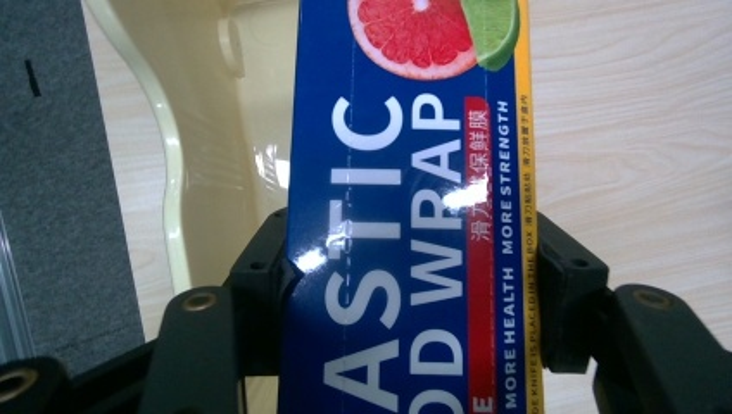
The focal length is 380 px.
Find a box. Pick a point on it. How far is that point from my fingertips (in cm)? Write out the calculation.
Where the fingertips would meet: pixel (400, 228), depth ≈ 11.2 cm
Box: pixel (413, 321), depth ≈ 7.7 cm
Forward = object depth - fingertip depth = 7.7 - 11.2 = -3.5 cm
Right of the fingertips ≈ -0.1 cm
Down from the fingertips ≈ 1.7 cm
Distance = sqrt(forward^2 + right^2 + down^2) = sqrt((-3.5)^2 + (-0.1)^2 + 1.7^2) = 3.9 cm
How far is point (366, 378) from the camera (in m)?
0.075
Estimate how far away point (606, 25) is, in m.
0.378
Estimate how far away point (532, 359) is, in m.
0.077
